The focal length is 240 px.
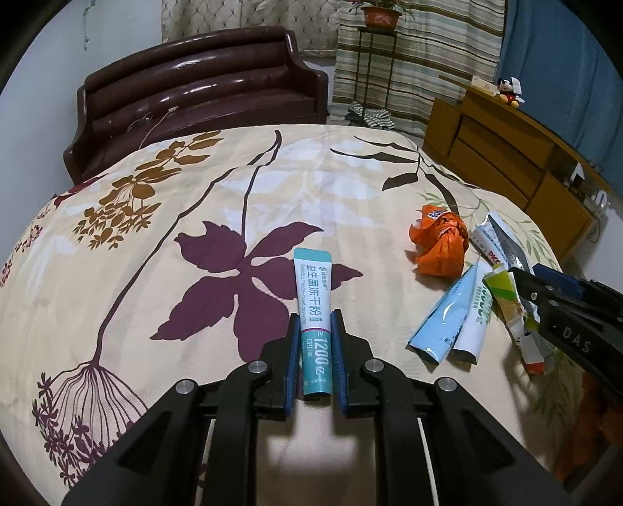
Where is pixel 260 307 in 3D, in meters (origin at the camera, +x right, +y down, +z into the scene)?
(-0.031, 0.027, 0.134)

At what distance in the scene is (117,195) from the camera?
0.21 meters

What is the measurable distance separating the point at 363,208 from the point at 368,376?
0.490ft

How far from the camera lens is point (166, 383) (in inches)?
3.91

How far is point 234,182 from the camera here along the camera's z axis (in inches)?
8.32

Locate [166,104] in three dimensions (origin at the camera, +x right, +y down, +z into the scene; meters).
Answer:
(-1.113, -1.172, 1.237)

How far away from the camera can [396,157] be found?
299 mm

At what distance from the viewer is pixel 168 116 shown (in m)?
1.21

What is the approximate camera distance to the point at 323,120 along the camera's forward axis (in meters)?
1.60

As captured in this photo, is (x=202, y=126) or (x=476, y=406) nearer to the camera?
(x=476, y=406)

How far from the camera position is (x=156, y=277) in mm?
142

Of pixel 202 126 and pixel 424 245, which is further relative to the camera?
pixel 202 126

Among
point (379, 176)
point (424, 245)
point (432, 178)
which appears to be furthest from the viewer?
point (432, 178)

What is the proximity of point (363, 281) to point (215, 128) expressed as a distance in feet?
5.02

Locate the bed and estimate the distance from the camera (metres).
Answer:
(155,217), 0.183 metres

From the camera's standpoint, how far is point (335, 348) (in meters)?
0.10

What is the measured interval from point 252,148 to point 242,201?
148 mm

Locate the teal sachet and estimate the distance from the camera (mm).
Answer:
[314,330], 112 mm

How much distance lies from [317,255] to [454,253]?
0.289ft
